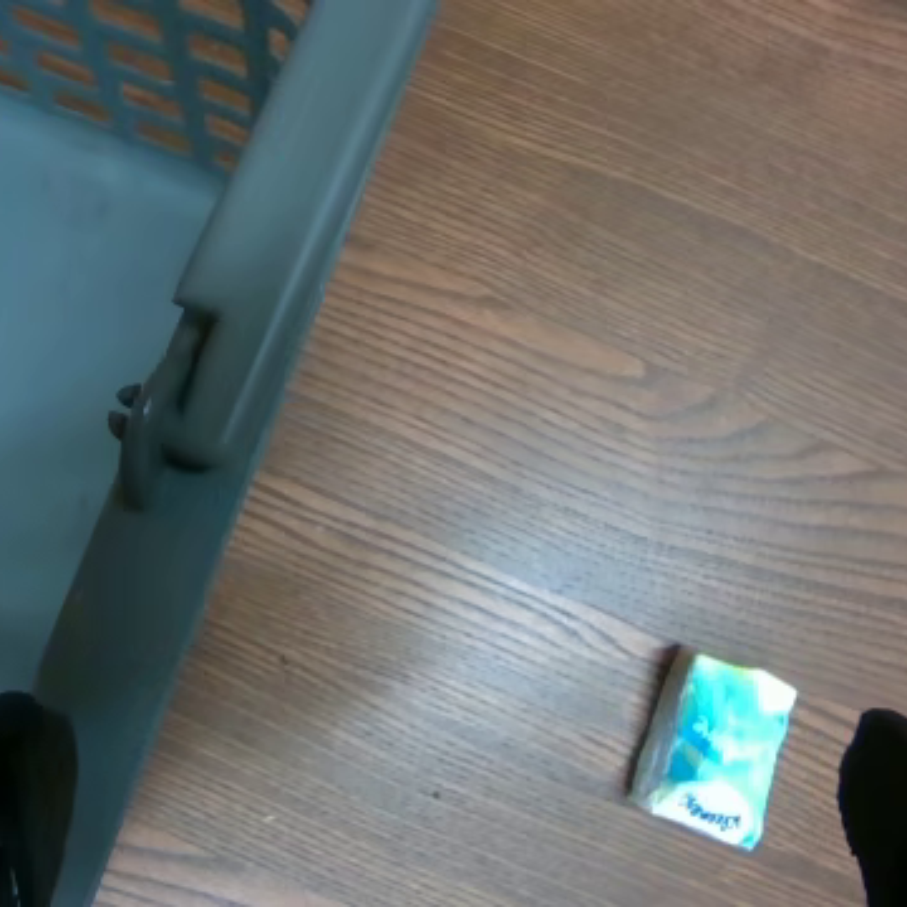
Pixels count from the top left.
the green packet measured width - 54 millimetres.
the green packet distance from lens - 352 millimetres.
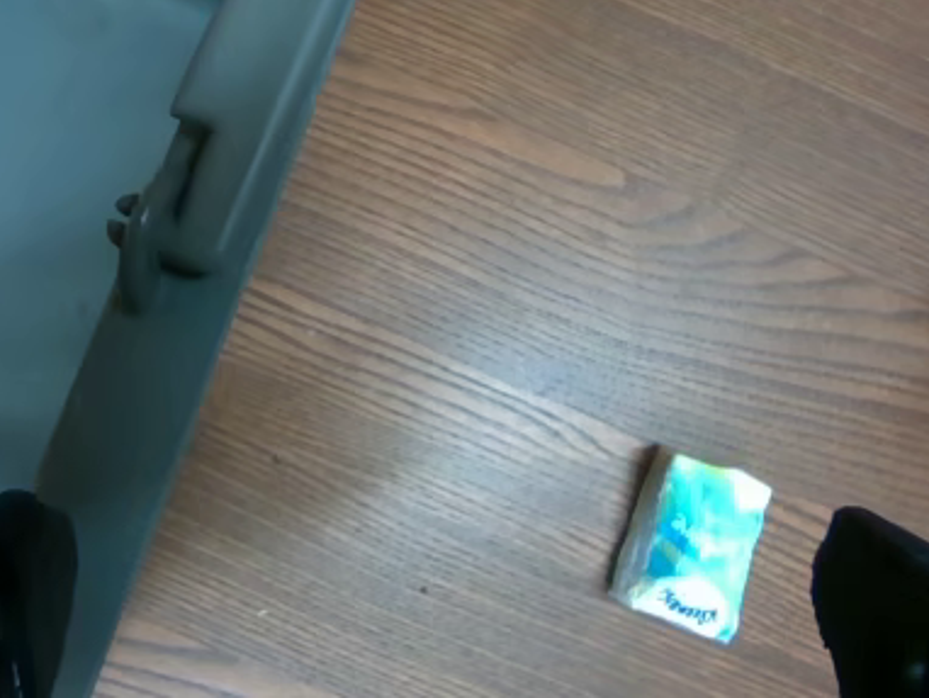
the green packet distance from lens - 352 millimetres.
